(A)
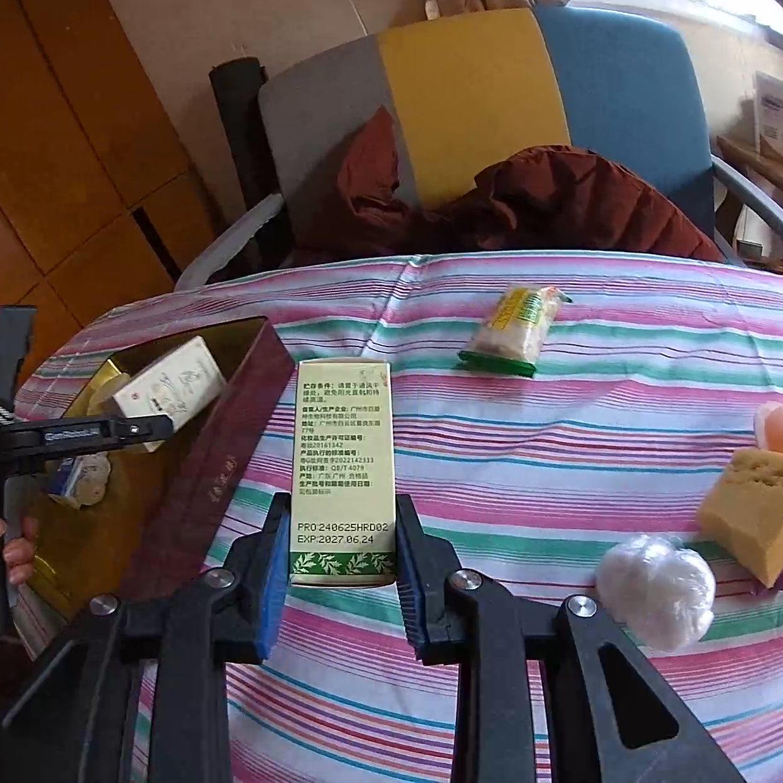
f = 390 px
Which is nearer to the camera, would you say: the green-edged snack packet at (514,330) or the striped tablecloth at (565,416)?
The striped tablecloth, I think.
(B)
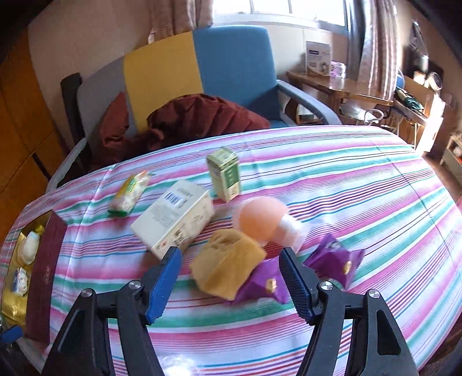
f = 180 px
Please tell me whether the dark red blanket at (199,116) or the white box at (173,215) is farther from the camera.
The dark red blanket, by depth.
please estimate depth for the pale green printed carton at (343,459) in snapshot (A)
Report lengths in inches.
4.3 inches.
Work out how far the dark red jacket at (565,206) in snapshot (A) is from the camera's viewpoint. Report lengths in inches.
It's 16.7 inches away.
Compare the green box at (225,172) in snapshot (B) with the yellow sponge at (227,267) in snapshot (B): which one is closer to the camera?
The yellow sponge is nearer.
